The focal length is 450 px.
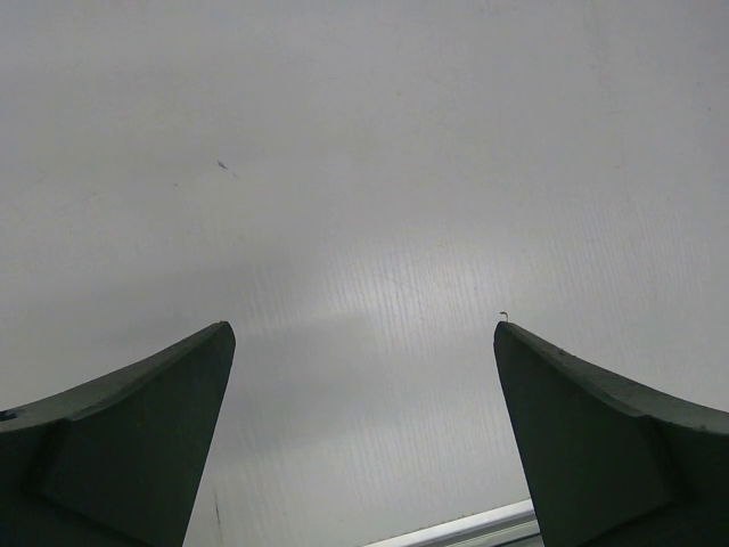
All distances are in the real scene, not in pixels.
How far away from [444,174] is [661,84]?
0.652 ft

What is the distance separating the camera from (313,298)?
0.307 meters

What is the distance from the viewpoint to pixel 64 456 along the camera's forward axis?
70 mm

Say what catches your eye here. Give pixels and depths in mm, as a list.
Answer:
- white table (365, 171): 316 mm

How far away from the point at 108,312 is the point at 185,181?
9.9 cm

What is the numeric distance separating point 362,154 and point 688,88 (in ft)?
0.900

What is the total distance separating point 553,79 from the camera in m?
0.335

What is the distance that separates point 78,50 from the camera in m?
0.300

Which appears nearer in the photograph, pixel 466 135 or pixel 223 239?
pixel 223 239

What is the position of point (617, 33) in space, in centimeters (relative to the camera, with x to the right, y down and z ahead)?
(21.3, -19.9, 34.2)

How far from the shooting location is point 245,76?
0.311m

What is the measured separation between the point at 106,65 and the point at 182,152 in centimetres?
7.7

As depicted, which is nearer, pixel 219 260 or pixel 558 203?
pixel 219 260

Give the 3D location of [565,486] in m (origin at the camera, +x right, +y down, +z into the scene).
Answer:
(0.047, 0.044, 0.096)

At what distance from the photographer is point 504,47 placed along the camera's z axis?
33.2 centimetres

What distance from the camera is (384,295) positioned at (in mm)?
312

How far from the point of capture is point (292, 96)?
1.028 ft
